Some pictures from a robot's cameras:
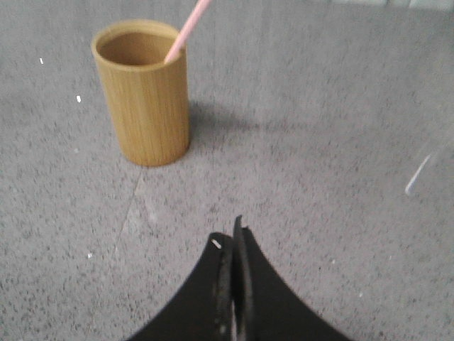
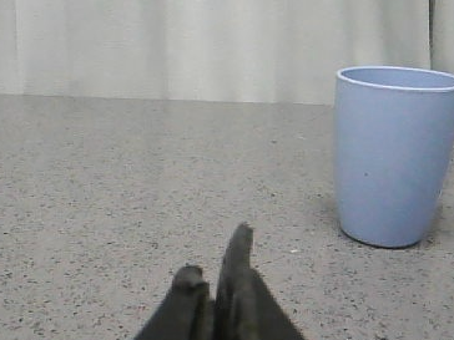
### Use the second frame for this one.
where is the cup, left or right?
Right

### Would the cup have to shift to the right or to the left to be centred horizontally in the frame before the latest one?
Right

